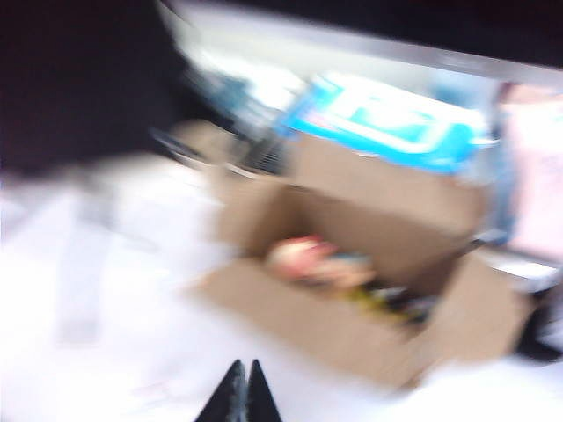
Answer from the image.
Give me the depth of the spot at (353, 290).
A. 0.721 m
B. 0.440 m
B. 0.440 m

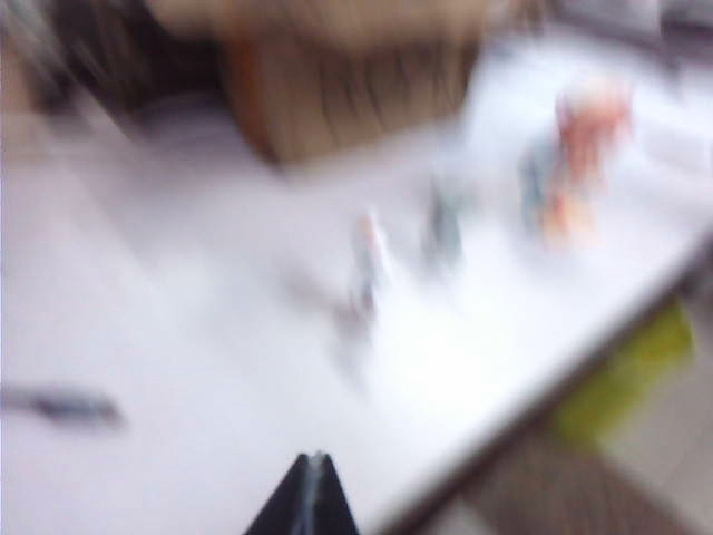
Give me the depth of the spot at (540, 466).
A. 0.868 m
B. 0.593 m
A. 0.868 m

